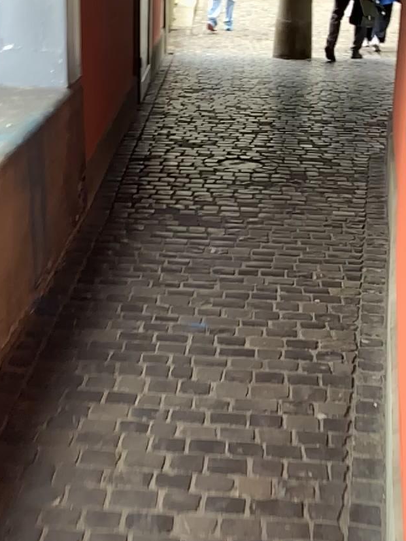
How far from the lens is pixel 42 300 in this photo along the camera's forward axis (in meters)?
3.82

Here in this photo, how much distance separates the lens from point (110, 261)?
430 cm

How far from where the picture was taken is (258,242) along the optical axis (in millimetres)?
4533

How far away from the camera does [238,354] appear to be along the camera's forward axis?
3.41 m

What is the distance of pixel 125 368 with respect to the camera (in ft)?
10.8

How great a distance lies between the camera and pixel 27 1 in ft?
14.2

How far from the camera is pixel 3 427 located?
9.44 feet

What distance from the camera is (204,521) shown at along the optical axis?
2.45 meters
